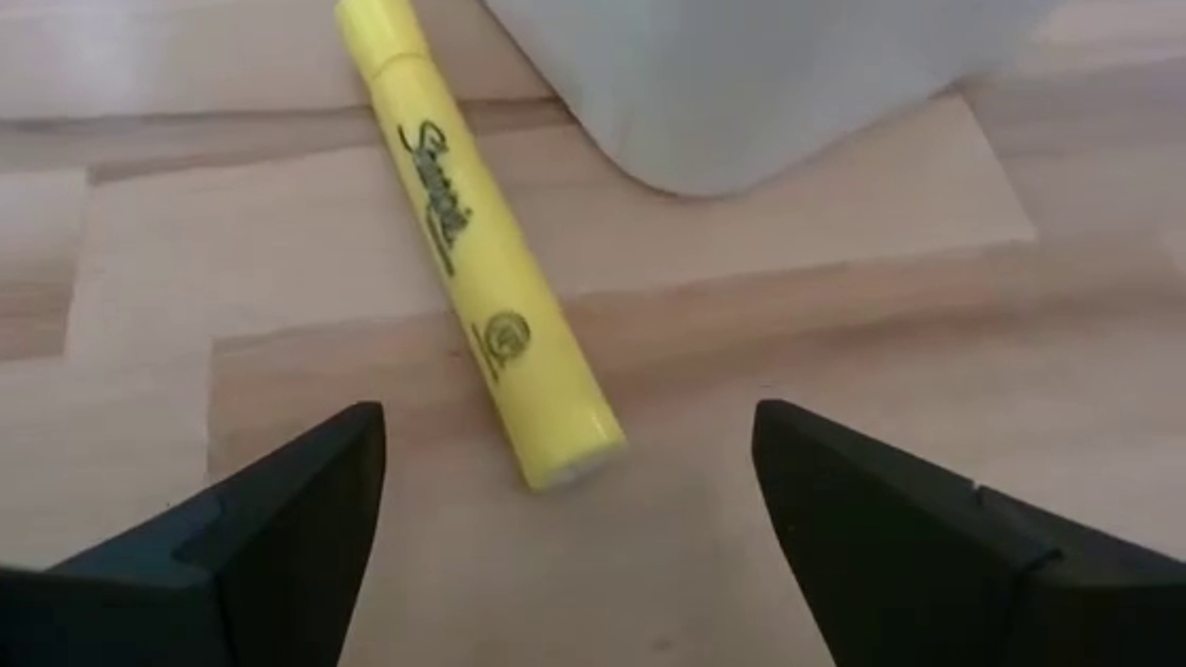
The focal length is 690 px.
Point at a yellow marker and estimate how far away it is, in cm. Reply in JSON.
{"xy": [558, 416], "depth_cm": 11.3}
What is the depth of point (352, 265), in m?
0.140
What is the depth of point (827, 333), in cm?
13.5
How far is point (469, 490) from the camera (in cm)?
12.2
